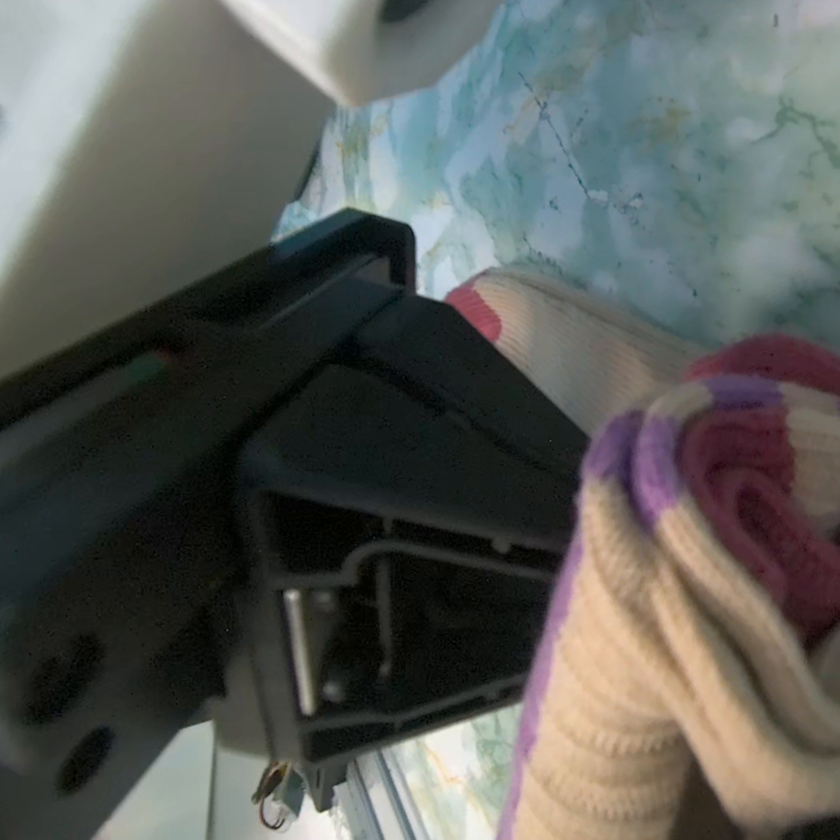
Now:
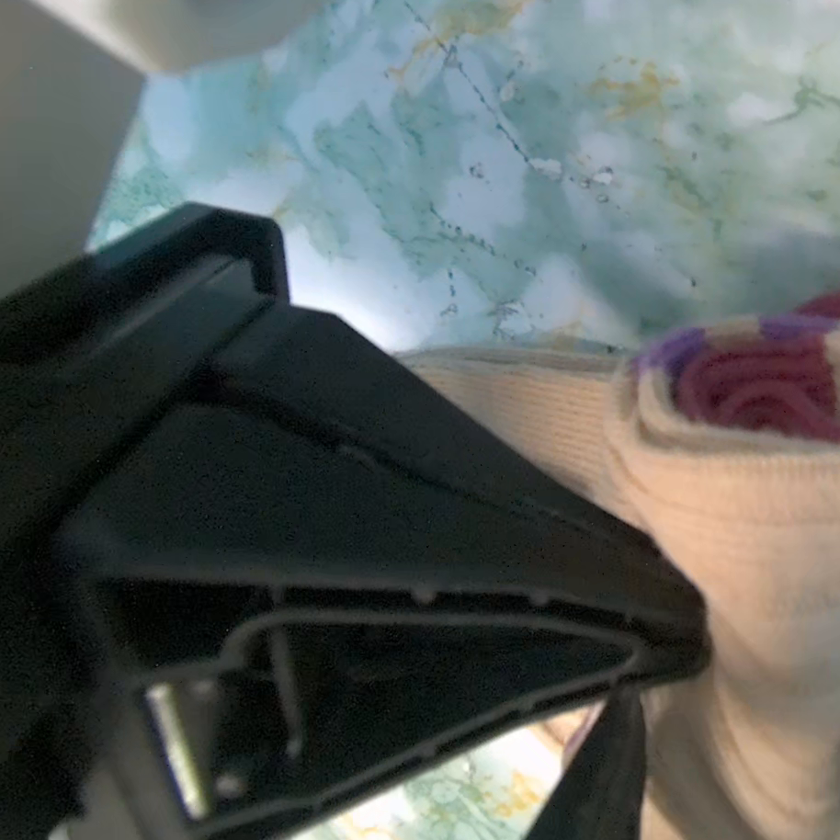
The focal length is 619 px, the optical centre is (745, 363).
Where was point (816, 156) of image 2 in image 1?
[791, 169]
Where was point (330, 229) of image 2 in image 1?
[464, 258]
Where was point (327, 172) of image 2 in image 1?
[465, 213]
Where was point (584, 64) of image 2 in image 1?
[628, 106]
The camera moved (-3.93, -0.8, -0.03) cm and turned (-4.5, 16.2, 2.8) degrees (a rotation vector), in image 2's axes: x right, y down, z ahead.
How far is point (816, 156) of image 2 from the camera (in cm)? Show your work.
Same point in image 1: (791, 169)
Lens distortion: small, but non-square pixels can throw off triangulation
Depth by eye ≈ 11.4 cm
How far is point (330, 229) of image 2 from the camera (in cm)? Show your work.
Same point in image 1: (464, 258)
Lens distortion: small
With the camera's turn undone = (464, 258) rotated by (4.5, -16.2, -2.8) degrees = (198, 202)
Shift in x = 198 - 330 = -132 px
Pixels from centre = 198 - 745 = -547 px
Depth = (focal length · move right - pixels from centre · move ahead) / shift = (619 · (-3.93) - (-547) · (-0.03)) / (-132) = (-2432.67 - 16.41) / (-132) = -2449.08 / (-132) = 18.6 cm
